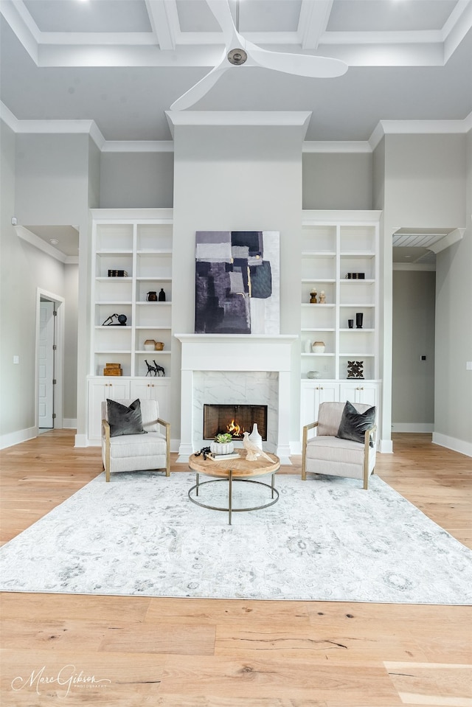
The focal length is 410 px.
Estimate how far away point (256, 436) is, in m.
3.79
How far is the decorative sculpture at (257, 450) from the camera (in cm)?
354.7
